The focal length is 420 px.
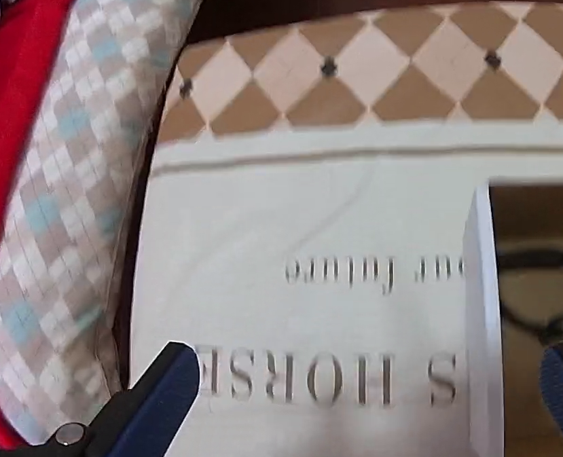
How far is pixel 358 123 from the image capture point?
0.267 metres

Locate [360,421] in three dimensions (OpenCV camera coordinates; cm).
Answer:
(3.9, 10.5, 20.7)

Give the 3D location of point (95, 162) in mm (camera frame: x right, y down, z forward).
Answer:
(-169, -57, 344)

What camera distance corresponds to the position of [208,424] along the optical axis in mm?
232

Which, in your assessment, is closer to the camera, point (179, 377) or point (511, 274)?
point (179, 377)

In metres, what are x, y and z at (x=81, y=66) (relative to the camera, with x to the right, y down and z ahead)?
(-0.212, -0.160, 0.371)

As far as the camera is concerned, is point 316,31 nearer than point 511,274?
No

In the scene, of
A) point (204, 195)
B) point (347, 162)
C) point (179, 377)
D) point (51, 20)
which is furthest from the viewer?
point (51, 20)

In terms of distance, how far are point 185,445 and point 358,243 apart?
0.546 ft

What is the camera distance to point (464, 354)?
20.1cm

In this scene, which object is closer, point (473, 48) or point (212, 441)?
point (212, 441)

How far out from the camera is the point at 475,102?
246mm

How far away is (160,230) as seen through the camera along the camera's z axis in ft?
0.947

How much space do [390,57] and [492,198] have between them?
0.158 meters

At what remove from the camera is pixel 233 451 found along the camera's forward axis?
8.76 inches

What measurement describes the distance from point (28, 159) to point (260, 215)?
0.240 metres

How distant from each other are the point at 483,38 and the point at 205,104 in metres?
0.220

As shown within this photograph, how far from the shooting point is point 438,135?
0.247 metres

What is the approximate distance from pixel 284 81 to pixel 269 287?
0.152 metres

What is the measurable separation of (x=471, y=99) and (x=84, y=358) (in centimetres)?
35.4

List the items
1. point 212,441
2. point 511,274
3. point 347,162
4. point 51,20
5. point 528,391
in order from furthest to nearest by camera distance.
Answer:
point 51,20 → point 347,162 → point 212,441 → point 511,274 → point 528,391

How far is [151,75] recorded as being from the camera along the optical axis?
39.4 centimetres

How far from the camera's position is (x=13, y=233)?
30.4 centimetres
